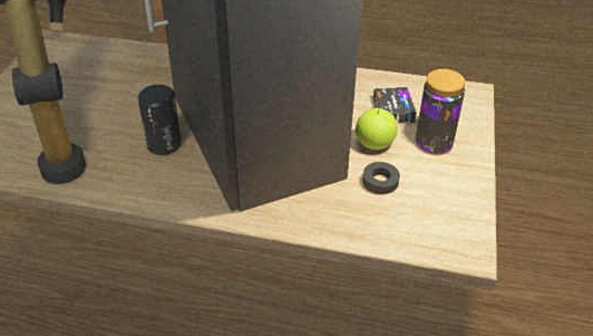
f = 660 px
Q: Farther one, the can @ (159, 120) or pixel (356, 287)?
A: pixel (356, 287)
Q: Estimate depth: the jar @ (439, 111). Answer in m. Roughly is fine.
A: 1.2 m
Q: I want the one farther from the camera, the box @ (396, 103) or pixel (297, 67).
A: the box @ (396, 103)
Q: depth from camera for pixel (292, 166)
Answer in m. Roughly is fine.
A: 1.1 m
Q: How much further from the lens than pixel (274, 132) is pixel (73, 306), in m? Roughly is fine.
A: 1.1 m
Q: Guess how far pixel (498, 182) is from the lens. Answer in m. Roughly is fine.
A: 2.5 m
